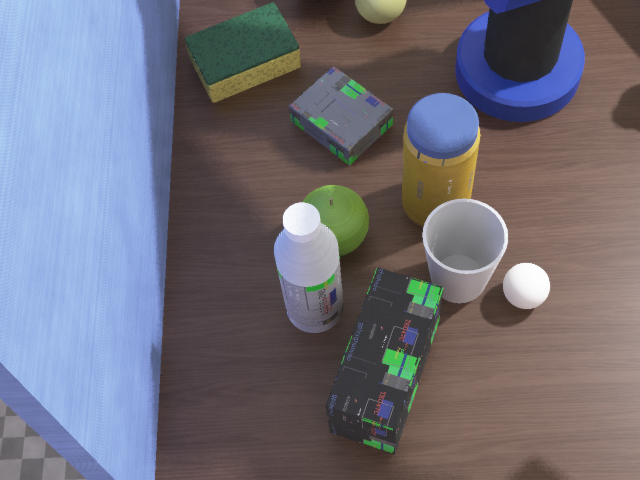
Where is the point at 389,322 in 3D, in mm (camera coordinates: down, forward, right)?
(71, 852, 60)

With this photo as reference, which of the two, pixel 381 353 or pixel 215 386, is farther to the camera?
pixel 215 386

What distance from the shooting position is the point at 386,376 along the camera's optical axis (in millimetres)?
830

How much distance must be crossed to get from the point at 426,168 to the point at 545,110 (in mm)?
205

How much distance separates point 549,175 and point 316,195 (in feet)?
0.801

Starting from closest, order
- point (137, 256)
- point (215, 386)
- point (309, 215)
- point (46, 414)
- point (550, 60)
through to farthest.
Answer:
point (46, 414), point (309, 215), point (137, 256), point (215, 386), point (550, 60)

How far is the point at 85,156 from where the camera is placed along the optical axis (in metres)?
0.705

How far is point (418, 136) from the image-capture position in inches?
33.82

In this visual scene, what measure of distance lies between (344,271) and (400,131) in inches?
6.74

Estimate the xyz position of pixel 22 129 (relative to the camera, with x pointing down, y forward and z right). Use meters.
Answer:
(-0.064, 0.574, -0.172)

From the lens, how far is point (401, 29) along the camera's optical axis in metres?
1.096

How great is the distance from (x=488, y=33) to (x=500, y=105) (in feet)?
0.240

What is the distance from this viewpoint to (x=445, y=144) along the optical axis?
0.854m

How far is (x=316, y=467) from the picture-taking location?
2.873 ft

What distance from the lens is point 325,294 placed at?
86.6 centimetres

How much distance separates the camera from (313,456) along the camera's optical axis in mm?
881

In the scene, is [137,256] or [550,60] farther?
[550,60]
